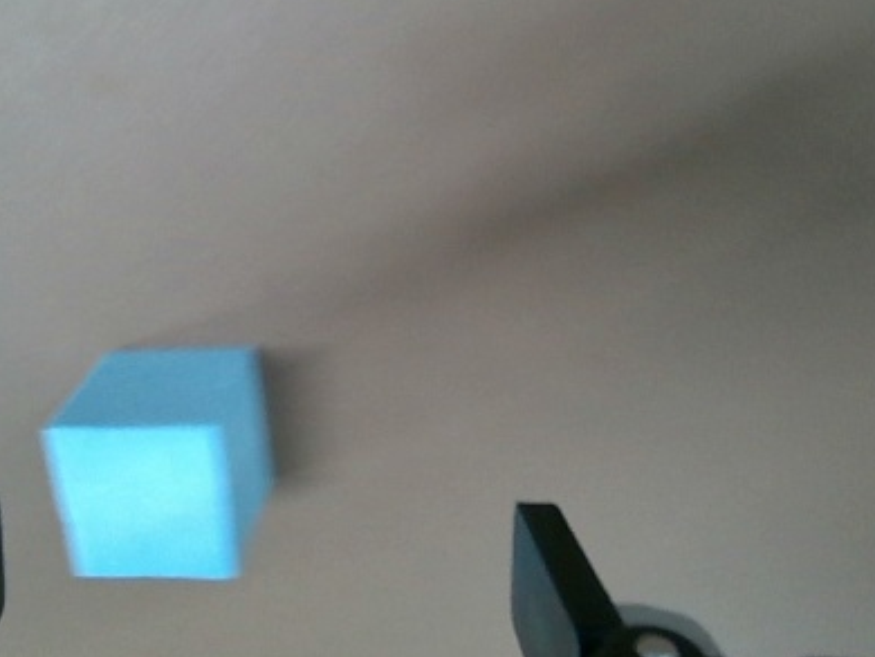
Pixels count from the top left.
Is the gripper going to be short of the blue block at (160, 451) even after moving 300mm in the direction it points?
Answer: No.
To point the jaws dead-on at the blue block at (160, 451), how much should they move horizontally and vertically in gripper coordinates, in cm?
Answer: 4.0cm to the left; 3.4cm down.
